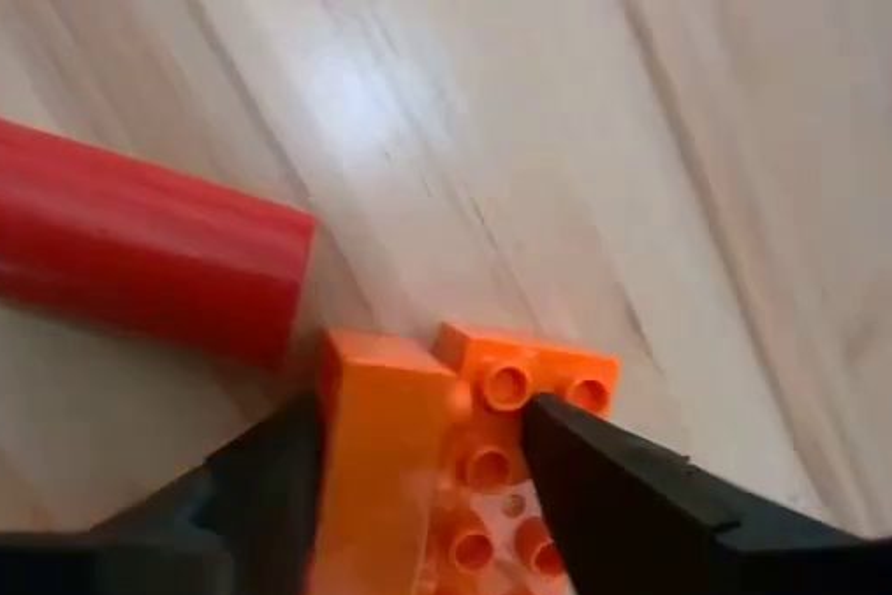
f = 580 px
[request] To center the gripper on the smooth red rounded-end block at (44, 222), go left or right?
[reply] left
